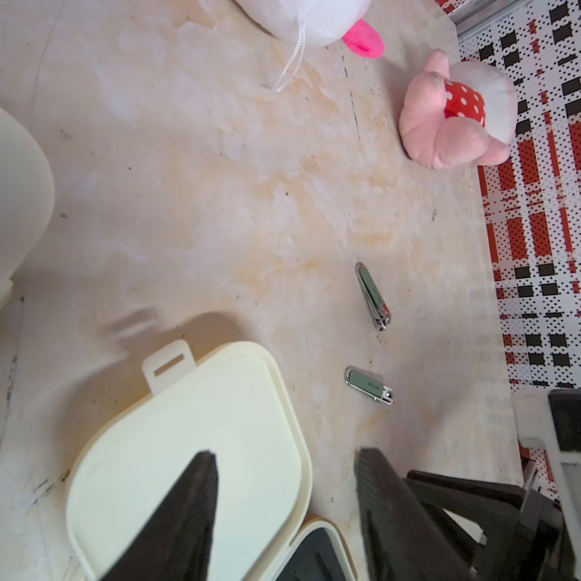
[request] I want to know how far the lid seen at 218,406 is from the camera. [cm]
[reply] The lid seen at 218,406 sits about 17.2 cm away.
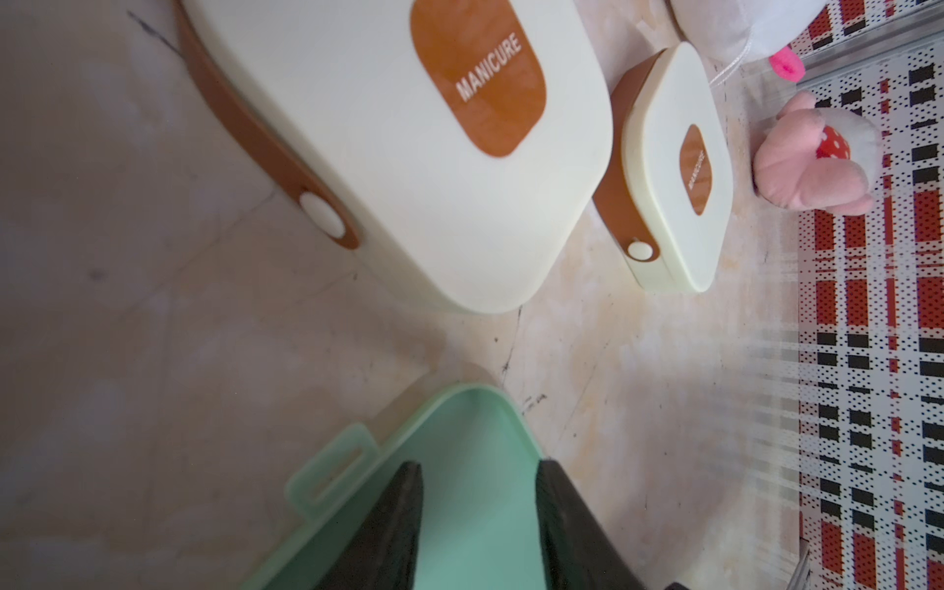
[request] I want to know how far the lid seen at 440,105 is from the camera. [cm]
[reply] The lid seen at 440,105 sits about 7.7 cm away.
